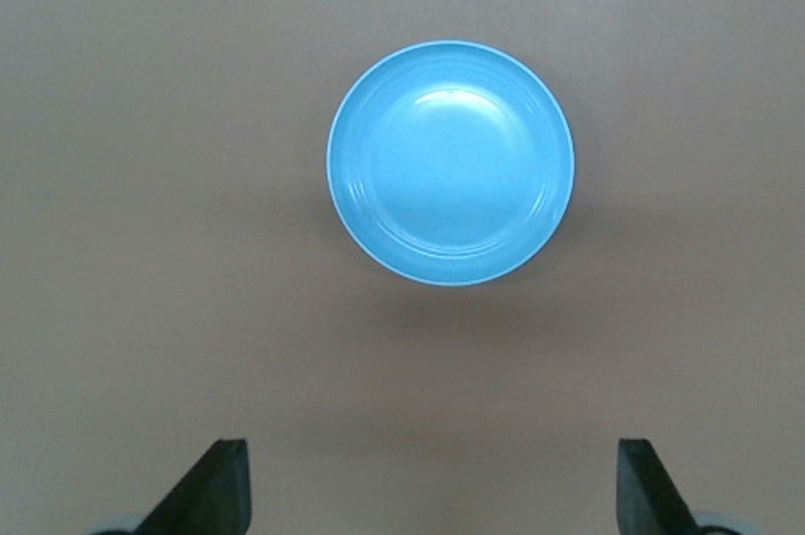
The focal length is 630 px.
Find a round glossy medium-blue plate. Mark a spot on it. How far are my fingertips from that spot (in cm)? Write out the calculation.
Where the fingertips would meet: at (435, 452), depth ≈ 16.4 cm
Round glossy medium-blue plate: at (450, 161), depth ≈ 51.7 cm
Forward = object depth − fingertip depth = 51.7 − 16.4 = 35.3 cm
Right of the fingertips ≈ -0.9 cm
Down from the fingertips ≈ -10.7 cm
Straight-line distance = √(forward² + right² + down²) = √(35.3² + (-0.9)² + (-10.7)²) = 36.9 cm
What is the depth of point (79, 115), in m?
0.522
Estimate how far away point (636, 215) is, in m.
0.527
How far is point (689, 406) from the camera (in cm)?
56.2
